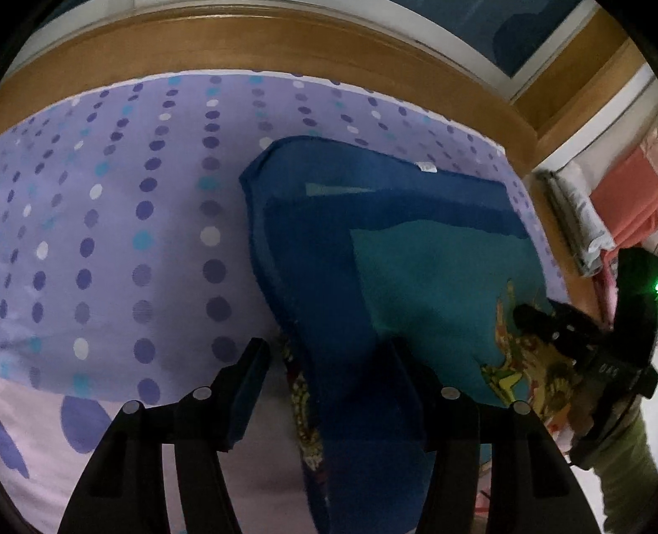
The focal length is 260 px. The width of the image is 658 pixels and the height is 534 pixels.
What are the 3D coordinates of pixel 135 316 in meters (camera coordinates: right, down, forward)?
(-0.093, 0.022, 0.096)

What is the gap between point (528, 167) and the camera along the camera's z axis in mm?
399

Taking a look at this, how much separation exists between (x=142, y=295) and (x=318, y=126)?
177 mm

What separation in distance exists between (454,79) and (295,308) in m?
0.357

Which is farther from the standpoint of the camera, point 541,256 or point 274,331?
point 541,256

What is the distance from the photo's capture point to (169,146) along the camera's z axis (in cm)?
13.7

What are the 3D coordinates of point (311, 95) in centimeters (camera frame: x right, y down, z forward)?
(-1.7, -16.7, 21.0)

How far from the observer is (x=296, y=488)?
8.9 cm

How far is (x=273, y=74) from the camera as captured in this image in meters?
0.209

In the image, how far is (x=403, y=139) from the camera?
0.749 ft

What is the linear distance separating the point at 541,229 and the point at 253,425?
1.405 feet

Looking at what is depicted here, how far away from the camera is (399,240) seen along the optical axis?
144 millimetres

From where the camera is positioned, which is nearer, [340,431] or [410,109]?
[340,431]

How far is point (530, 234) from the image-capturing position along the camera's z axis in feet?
0.868

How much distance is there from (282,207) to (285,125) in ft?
0.322

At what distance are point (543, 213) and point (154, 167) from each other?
1.897 ft

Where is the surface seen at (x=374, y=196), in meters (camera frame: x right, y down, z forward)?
(0.028, -0.043, 0.153)

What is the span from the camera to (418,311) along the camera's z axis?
128 millimetres

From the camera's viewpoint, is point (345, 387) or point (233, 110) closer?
point (345, 387)

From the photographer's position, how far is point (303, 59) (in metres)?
0.221

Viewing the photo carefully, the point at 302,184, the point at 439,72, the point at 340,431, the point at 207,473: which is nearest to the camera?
the point at 207,473

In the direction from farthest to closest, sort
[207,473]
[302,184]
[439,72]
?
[439,72], [302,184], [207,473]

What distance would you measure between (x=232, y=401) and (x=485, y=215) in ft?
0.726
